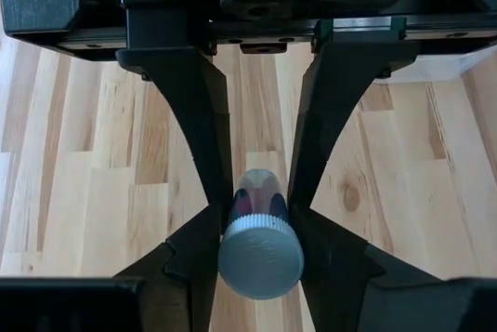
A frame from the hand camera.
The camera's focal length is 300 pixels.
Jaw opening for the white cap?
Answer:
Approximately 2.4 centimeters.
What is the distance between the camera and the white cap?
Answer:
Approximately 8.7 centimeters.
